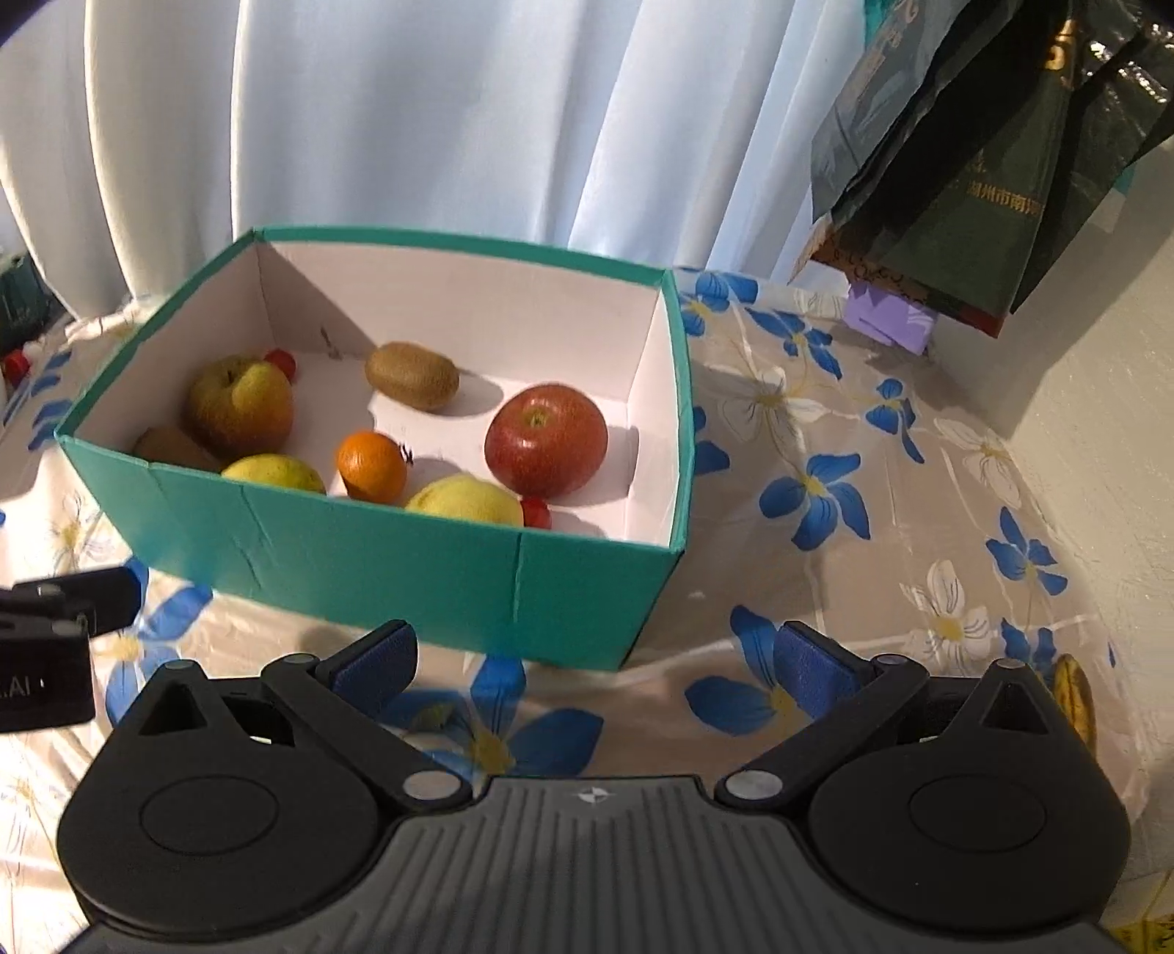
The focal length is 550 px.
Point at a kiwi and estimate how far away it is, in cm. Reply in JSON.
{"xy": [413, 375], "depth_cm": 31.7}
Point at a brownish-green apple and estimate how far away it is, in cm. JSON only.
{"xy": [239, 404], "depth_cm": 25.1}
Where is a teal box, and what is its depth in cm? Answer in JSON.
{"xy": [382, 547], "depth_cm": 18.2}
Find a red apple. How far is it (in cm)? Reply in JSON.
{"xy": [547, 439], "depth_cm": 28.3}
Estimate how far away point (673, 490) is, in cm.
21.4
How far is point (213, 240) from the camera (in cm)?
39.8
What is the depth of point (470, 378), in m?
0.370
